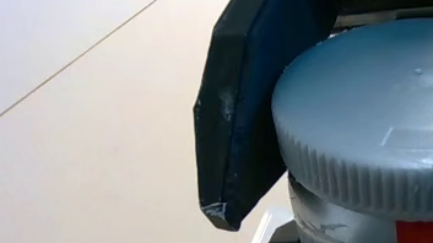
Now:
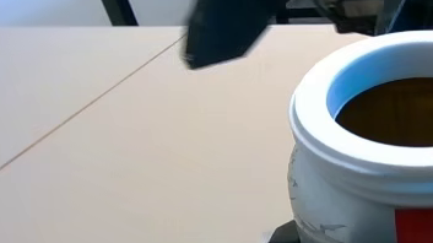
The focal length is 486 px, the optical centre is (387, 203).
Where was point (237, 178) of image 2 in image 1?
hidden
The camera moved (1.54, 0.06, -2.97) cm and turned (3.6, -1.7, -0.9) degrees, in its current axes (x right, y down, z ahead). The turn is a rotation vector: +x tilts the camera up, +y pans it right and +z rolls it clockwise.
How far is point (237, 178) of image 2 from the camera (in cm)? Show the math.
Same point in image 1: hidden, so can't triangulate
Estimated depth: about 45.3 cm
